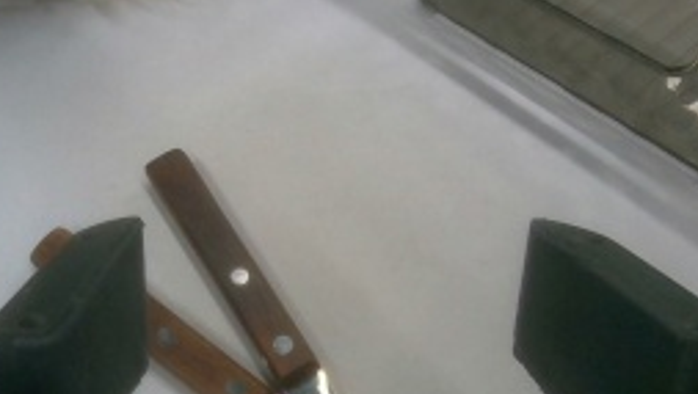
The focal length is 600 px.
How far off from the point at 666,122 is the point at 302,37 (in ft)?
0.471

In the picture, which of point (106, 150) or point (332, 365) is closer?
point (332, 365)

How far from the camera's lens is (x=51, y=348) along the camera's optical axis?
0.201 ft

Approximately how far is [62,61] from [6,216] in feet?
0.273

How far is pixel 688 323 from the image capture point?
0.073m

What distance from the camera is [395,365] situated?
18.1 cm

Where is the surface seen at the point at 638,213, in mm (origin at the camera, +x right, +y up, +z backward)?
(95, -6, -212)

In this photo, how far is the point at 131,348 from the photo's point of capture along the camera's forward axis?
8.8 cm

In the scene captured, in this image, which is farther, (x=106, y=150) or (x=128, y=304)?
(x=106, y=150)

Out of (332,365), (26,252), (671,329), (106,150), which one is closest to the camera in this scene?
(671,329)

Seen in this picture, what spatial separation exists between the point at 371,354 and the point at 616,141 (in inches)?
4.78

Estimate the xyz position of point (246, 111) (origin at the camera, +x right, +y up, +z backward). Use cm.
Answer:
(-4.2, 3.4, -24.1)

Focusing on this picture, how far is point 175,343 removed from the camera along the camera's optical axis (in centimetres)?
17.3

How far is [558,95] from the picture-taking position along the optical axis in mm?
243

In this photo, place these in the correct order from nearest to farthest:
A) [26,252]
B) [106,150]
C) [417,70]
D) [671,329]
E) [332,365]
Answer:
[671,329]
[332,365]
[26,252]
[106,150]
[417,70]

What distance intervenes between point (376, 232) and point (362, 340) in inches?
1.54

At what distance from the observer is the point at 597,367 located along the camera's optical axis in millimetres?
86

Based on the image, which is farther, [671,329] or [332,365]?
[332,365]

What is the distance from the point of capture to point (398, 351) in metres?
0.184

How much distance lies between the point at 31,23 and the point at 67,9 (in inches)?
0.72

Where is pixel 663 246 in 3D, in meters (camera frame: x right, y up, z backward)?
(0.100, -0.016, -0.204)

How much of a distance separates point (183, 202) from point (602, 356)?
151 mm

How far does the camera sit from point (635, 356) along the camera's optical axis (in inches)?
3.07
